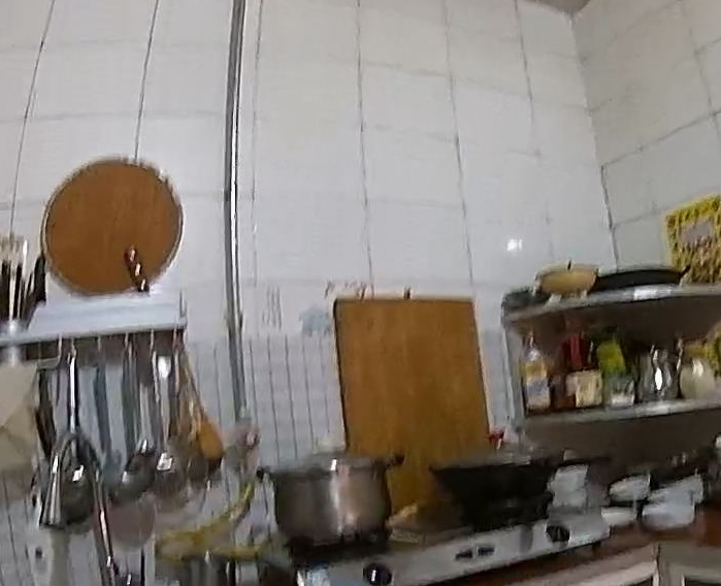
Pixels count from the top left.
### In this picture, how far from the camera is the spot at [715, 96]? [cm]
176 centimetres

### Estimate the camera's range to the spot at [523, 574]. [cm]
112 centimetres

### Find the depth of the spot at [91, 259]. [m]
1.49 metres

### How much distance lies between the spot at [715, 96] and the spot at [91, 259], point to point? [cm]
186 centimetres

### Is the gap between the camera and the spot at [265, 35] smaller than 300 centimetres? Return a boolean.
True

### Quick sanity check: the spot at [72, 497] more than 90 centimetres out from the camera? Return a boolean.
True

